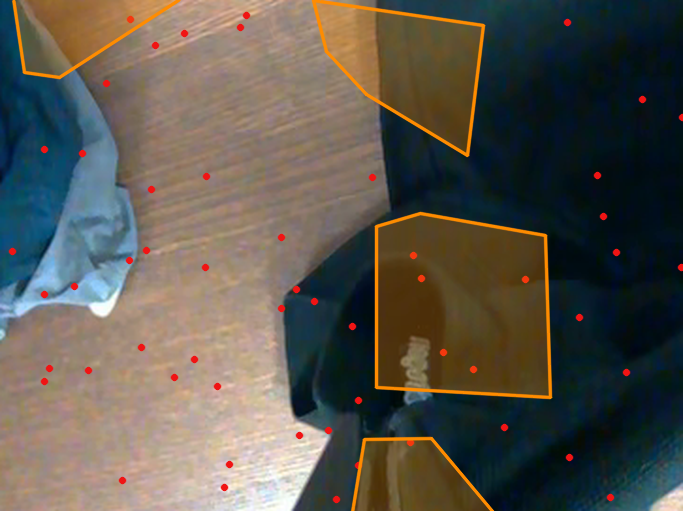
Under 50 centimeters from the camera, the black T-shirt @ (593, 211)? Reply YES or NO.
YES
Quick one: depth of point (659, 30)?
Its depth is about 24.2 centimeters.
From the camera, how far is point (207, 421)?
About 33.6 centimeters.
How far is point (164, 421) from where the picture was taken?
Maybe 34.4 centimeters.
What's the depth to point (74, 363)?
Around 36.0 centimeters.
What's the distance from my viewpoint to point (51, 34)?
It's 34.9 centimeters away.
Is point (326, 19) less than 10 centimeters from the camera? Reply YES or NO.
NO
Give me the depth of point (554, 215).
That's 26.1 centimeters.
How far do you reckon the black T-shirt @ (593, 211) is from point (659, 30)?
Approximately 8.0 centimeters.
